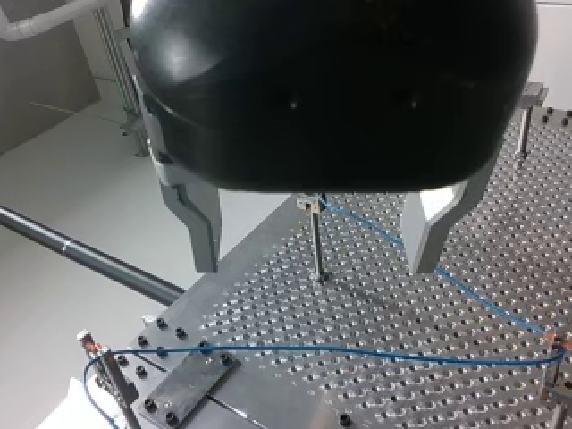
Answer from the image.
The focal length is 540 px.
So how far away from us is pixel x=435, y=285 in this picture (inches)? 24.4
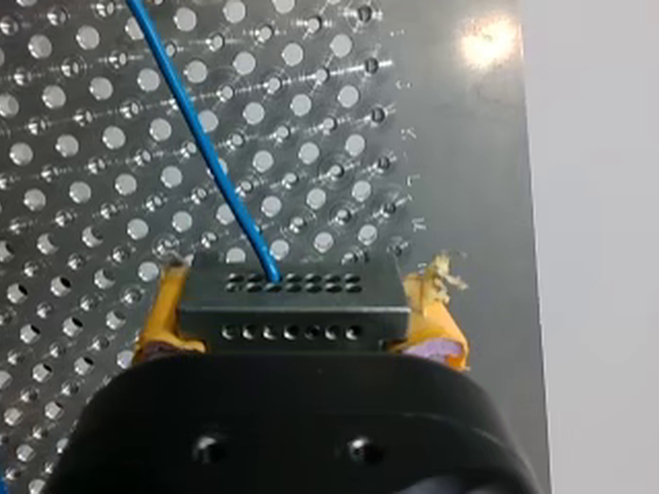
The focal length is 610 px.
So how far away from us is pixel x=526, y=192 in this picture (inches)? 10.9
